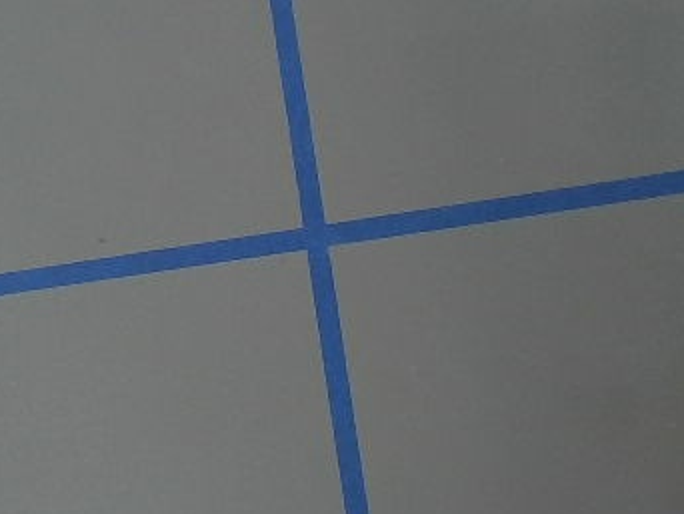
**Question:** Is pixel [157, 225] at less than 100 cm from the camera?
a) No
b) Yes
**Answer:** b) Yes

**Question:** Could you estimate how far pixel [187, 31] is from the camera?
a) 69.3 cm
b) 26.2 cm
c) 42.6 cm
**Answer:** c) 42.6 cm

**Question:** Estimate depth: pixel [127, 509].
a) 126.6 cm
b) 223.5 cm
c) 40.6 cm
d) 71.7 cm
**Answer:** c) 40.6 cm

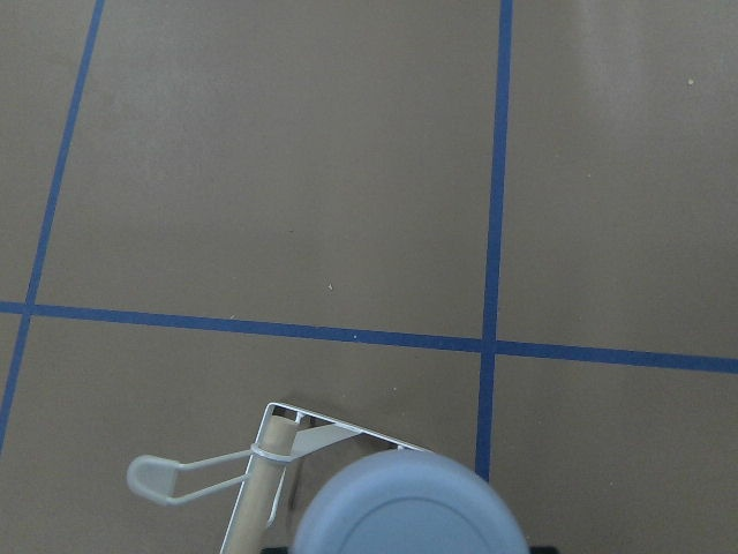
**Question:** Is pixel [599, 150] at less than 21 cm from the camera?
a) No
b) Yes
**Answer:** a) No

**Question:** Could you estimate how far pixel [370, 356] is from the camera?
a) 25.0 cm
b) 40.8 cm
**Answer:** b) 40.8 cm

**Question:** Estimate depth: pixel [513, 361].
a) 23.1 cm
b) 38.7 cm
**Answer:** b) 38.7 cm

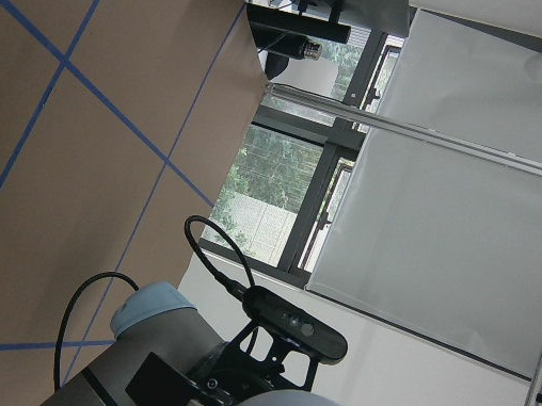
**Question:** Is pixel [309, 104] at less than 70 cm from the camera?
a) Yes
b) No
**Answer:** b) No

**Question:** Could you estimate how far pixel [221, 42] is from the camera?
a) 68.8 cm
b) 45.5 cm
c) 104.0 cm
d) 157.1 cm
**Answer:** c) 104.0 cm

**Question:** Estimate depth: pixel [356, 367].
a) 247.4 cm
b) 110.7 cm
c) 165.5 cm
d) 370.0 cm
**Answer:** a) 247.4 cm

